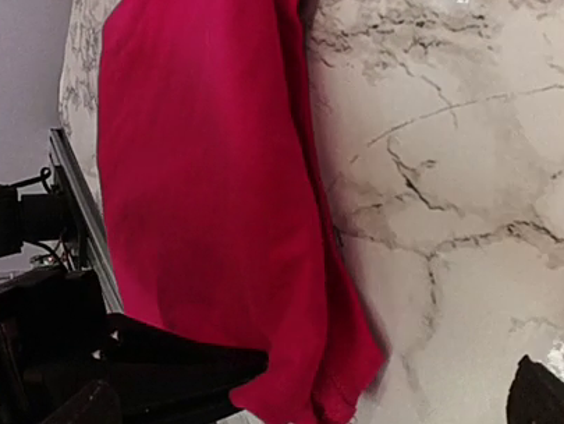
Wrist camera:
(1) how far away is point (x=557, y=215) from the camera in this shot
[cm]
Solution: I'd estimate 10.5 cm.
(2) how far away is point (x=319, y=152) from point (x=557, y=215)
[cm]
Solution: It comes to 9.4 cm.
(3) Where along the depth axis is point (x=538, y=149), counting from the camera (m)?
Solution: Somewhere near 0.108 m.
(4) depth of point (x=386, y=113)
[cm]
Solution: Looks like 15.0 cm.
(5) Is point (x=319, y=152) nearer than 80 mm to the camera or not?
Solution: no
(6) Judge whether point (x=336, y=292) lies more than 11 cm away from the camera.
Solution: yes
